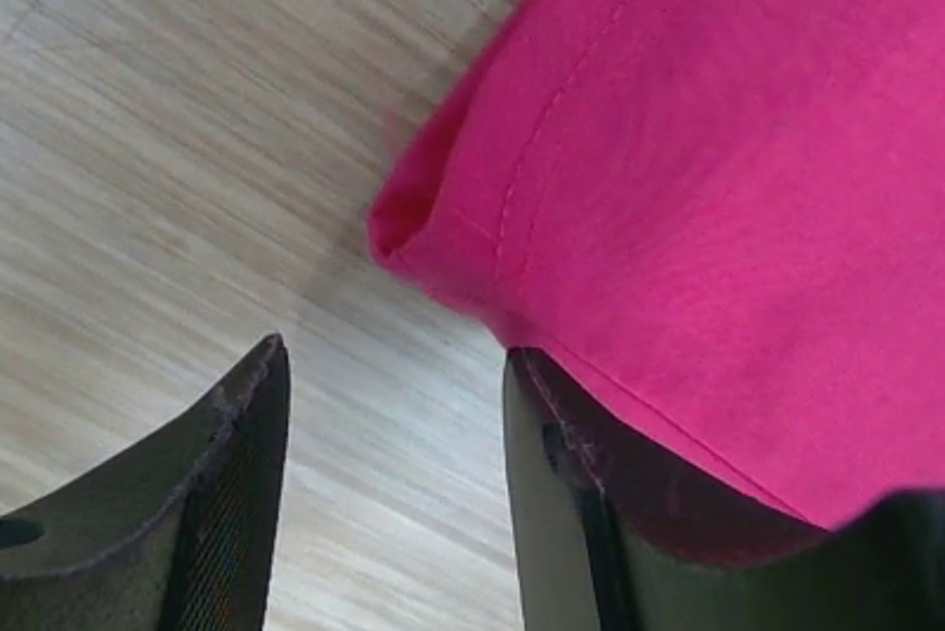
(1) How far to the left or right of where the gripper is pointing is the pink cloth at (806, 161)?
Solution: right: 69 mm
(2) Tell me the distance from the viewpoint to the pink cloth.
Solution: 157 mm
